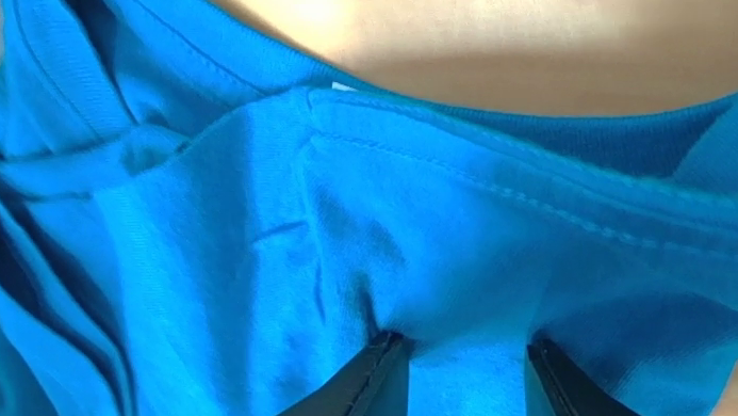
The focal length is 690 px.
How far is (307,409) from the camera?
0.100 meters

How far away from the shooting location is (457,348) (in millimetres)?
146

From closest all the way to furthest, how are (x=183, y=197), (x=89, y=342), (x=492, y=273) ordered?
(x=492, y=273)
(x=183, y=197)
(x=89, y=342)

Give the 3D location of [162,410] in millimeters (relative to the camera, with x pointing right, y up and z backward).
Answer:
(-57, -57, -199)

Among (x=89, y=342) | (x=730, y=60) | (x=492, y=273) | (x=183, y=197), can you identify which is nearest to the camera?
(x=730, y=60)

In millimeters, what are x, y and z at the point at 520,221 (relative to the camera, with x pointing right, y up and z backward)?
(28, -2, -125)

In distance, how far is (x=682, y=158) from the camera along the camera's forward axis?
112 millimetres

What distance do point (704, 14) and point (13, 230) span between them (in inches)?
7.04

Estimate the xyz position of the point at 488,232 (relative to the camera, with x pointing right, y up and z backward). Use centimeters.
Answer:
(2.3, -0.5, -12.9)

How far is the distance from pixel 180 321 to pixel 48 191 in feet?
0.157

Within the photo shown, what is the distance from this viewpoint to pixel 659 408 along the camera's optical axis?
0.129 meters

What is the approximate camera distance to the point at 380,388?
4.37 inches

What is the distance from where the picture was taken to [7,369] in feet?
0.754

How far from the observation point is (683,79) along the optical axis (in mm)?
112

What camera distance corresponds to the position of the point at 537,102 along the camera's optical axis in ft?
0.415

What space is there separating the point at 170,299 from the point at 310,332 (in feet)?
0.123

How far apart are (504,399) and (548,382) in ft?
0.152

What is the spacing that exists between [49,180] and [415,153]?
102mm

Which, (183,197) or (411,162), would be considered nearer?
(411,162)

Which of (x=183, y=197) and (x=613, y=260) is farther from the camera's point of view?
(x=183, y=197)

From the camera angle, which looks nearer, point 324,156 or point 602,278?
point 602,278

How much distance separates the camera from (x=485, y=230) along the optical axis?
0.424 ft
